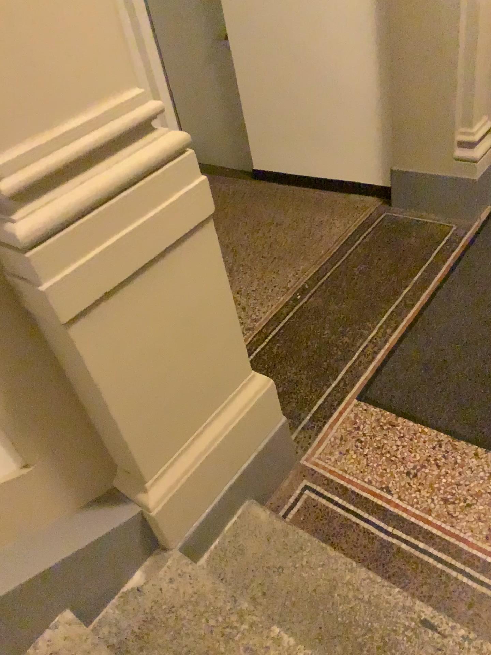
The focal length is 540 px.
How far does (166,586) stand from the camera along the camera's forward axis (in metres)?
1.63

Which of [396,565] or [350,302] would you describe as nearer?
[396,565]

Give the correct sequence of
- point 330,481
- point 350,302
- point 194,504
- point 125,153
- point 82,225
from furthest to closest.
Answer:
point 350,302
point 330,481
point 194,504
point 125,153
point 82,225

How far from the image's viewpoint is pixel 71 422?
59.2 inches

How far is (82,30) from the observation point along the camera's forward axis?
1.12m

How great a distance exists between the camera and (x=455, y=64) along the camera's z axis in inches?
111

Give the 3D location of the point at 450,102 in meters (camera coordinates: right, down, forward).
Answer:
(1.12, -1.18, 2.95)

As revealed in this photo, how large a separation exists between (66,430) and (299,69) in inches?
114

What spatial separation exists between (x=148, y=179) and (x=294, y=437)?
133 cm

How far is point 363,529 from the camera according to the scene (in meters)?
1.92

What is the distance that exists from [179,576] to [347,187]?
2.92m

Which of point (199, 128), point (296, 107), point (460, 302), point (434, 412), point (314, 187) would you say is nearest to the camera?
point (434, 412)

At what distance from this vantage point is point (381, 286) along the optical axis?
117 inches

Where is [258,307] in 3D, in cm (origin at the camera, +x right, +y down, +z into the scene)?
(8, -7, 301)

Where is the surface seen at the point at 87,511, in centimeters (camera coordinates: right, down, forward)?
(-46, 55, 157)

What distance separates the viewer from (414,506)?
6.41ft

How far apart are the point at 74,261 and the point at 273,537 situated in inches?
46.4

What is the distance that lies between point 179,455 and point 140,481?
14cm

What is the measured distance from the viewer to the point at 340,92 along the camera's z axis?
11.1 feet

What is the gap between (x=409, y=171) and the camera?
337cm

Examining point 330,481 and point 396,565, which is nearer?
point 396,565

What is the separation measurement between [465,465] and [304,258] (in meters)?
1.64

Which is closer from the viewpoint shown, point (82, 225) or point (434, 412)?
point (82, 225)
